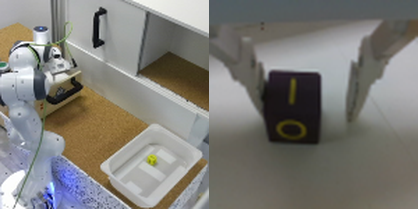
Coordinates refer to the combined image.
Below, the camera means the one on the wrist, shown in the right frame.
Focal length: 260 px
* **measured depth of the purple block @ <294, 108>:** 14.1 cm
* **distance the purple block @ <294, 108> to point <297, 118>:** 0.6 cm
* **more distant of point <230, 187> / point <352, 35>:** Point <352, 35>
